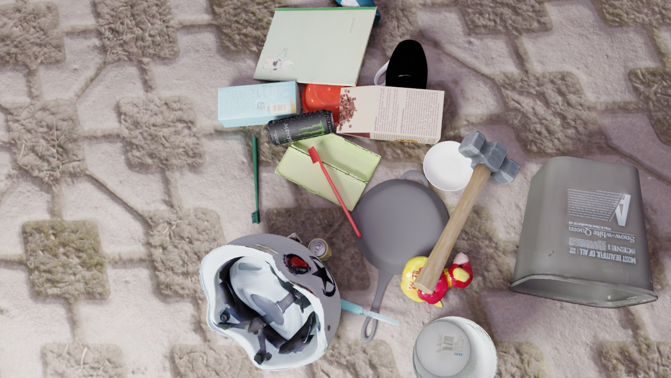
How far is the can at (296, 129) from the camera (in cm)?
98.9
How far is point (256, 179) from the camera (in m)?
1.011
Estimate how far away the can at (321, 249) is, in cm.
94.0
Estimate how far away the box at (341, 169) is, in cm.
100.3
